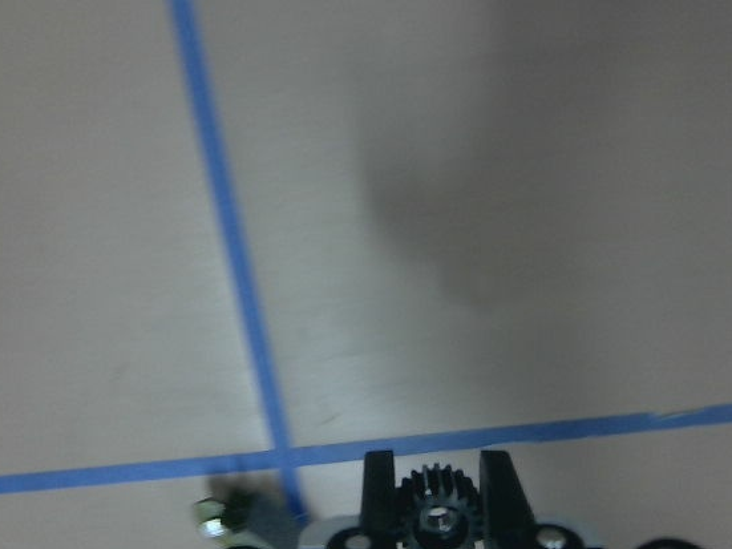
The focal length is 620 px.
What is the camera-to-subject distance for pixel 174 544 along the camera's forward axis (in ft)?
1.038

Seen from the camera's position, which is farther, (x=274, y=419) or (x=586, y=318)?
(x=274, y=419)

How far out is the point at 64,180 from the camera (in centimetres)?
27.5

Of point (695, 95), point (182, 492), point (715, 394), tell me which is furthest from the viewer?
point (182, 492)

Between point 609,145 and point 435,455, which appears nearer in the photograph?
point 609,145

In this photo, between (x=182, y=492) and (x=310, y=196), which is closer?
(x=310, y=196)

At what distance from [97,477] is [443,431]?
0.172m

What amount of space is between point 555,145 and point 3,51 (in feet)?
0.777

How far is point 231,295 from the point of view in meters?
0.283

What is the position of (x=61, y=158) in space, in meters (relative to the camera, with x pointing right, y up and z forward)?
(-0.132, 0.050, 0.273)

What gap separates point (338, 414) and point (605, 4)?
212 millimetres

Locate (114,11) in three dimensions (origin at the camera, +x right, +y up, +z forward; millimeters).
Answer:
(-104, 109, 257)

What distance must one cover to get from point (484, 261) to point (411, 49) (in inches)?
3.74

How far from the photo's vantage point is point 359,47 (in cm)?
25.4

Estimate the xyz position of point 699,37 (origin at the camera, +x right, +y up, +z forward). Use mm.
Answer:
(135, 96, 244)

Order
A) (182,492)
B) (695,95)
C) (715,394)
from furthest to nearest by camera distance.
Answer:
(182,492) > (715,394) > (695,95)

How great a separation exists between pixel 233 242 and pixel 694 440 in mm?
233

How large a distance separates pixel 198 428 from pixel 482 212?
0.169 metres

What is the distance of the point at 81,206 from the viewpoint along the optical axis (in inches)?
10.93

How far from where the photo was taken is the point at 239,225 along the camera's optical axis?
27.5cm

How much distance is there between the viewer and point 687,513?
0.969 ft

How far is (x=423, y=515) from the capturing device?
0.152 metres

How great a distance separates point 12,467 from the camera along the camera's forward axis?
0.312 m
